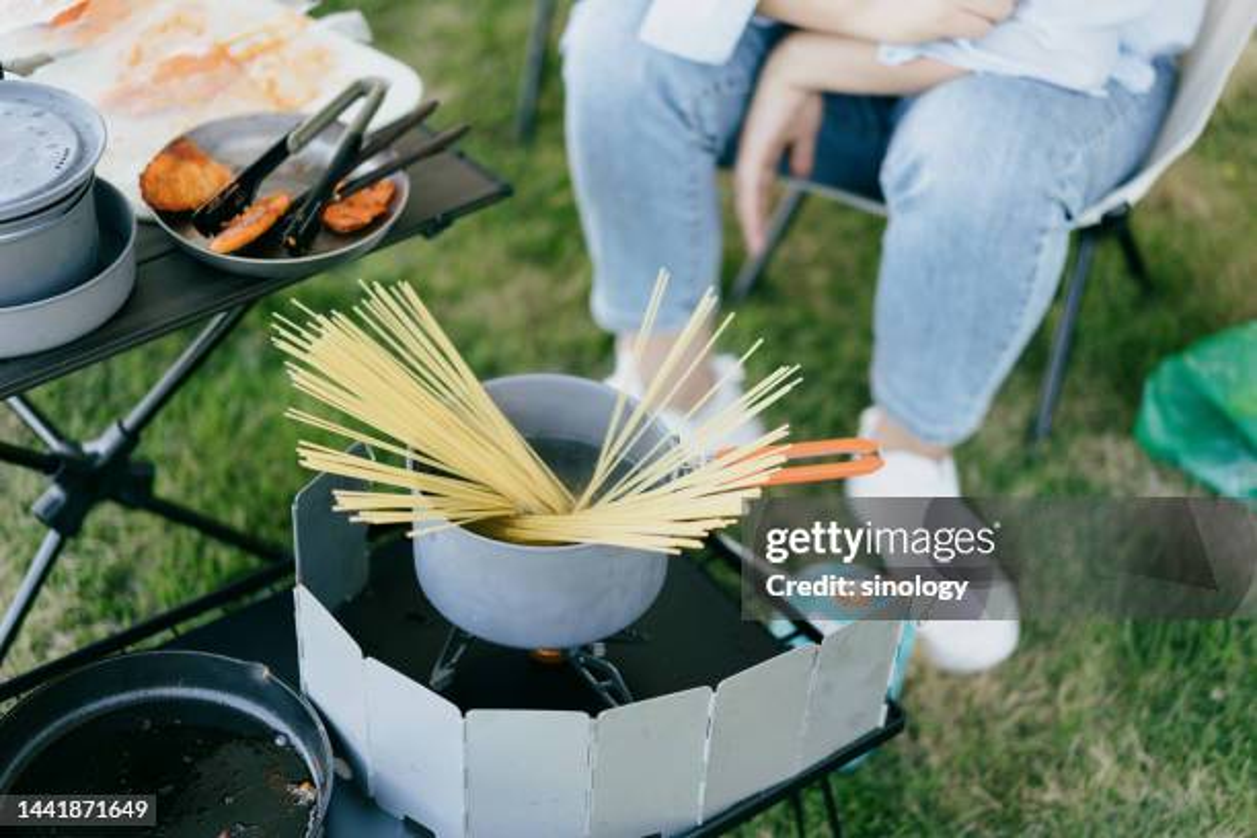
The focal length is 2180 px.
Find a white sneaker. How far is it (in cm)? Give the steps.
Location: (908, 514)
Endpoints: (861, 413), (993, 666)
Span in pixels = sqrt((993 - 861)^2 + (666 - 413)^2) = 285 px
Actual span ≈ 21.4 cm
Distance from the camera = focal length * actual span / span in pixels = 2180 * 21.4 / 285 = 163.7 cm
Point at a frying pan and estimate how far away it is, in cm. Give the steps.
Location: (288, 179)
Endpoints: (155, 212), (397, 218)
Span in pixels = sqrt((397 - 155)^2 + (218 - 212)^2) = 242 px
Actual span ≈ 14.7 cm
Distance from the camera = focal length * actual span / span in pixels = 2180 * 14.7 / 242 = 132.4 cm
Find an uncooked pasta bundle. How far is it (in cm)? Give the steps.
Location: (496, 459)
Endpoints: (294, 385), (771, 475)
Span in pixels = sqrt((771 - 294)^2 + (475 - 385)^2) = 485 px
Actual span ≈ 26.2 cm
Distance from the camera = focal length * actual span / span in pixels = 2180 * 26.2 / 485 = 117.8 cm
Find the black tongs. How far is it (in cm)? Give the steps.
Location: (292, 146)
Endpoints: (194, 224), (387, 85)
Span in pixels = sqrt((387 - 194)^2 + (224 - 85)^2) = 238 px
Actual span ≈ 13.8 cm
Distance from the camera = focal length * actual span / span in pixels = 2180 * 13.8 / 238 = 126.4 cm
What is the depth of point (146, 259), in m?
1.250
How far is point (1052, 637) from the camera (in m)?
1.647
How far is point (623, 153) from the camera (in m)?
1.564
